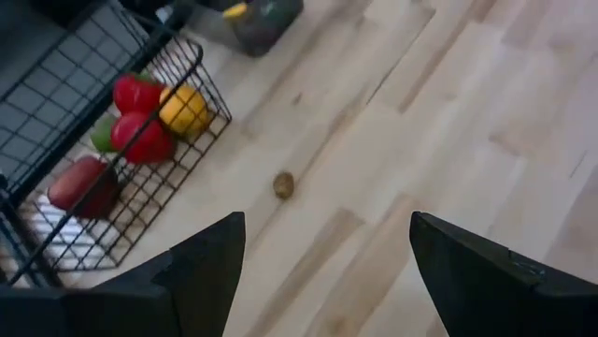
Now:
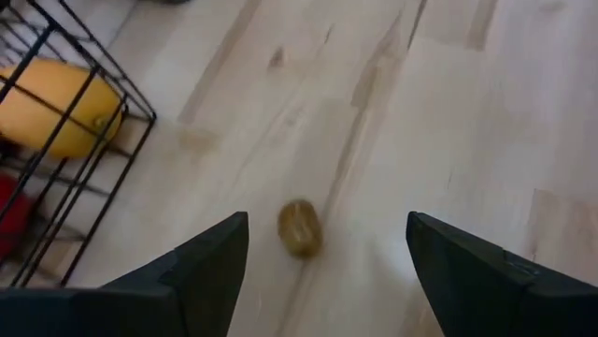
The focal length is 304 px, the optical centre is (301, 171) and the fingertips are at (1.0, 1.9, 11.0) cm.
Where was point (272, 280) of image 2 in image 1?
[264, 206]
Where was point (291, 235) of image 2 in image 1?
[277, 188]
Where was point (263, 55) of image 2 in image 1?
[291, 96]
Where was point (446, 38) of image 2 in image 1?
[387, 104]
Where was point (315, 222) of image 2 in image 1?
[290, 183]
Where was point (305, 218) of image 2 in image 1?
[285, 180]
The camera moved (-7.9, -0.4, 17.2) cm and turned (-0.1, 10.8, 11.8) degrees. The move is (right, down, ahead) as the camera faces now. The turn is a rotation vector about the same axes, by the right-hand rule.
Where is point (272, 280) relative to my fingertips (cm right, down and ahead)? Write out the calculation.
Match in image 1: (264, 206)
Lens distortion: small
Without the rotation = (264, 206) rotated by (0.1, -10.8, -11.8) degrees = (213, 220)
Disparity in y = 220 - 280 = -60 px
Pixels from centre = 220 - 171 = 49 px
Depth = (focal length * move down - pixels from centre * move ahead) / disparity = (304 * (-0.4) - 49 * 17.2) / (-60) = (-121.6 - 842.8) / (-60) = -964.4 / (-60) = 16.1 cm
Right of the camera = (x - centre x) * depth / focal length = (272 - 301) * 16.1 / 304 = -1.5 cm
Down from the camera = (y - centre y) * depth / focal length = (280 - 171) * 16.1 / 304 = 5.8 cm
From the fingertips = (right, down, depth) - fingertips = (-1.5, 5.8, 16.1) - (1.0, 1.9, 11.0) = (-2.5, 3.9, 5.1) cm
Between the fingers? no
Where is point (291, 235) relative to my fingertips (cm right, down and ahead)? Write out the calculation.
Match in image 1: (277, 188)
Lens distortion: small
Without the rotation = (277, 188) rotated by (0.1, -10.8, -11.8) degrees = (222, 199)
Disparity in x = 222 - 291 = -69 px
Pixels from centre = 222 - 301 = -79 px
Depth = (focal length * move right - pixels from centre * move ahead) / disparity = (304 * (-7.9) - (-79) * 17.2) / (-69) = (-2401.6 - (-1358.8)) / (-69) = -1042.8 / (-69) = 15.1 cm
Right of the camera = (x - centre x) * depth / focal length = (291 - 301) * 15.1 / 304 = -0.5 cm
Down from the camera = (y - centre y) * depth / focal length = (235 - 171) * 15.1 / 304 = 3.2 cm
From the fingertips = (right, down, depth) - fingertips = (-0.5, 3.2, 15.1) - (1.0, 1.9, 11.0) = (-1.5, 1.3, 4.1) cm
Between the fingers? no
